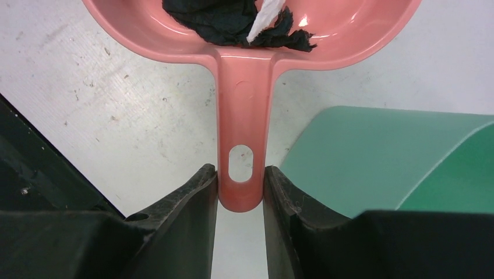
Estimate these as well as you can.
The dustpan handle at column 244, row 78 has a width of 1.0 in.
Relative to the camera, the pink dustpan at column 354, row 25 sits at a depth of 4.8 in.
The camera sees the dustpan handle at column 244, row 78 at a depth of 4.5 in.
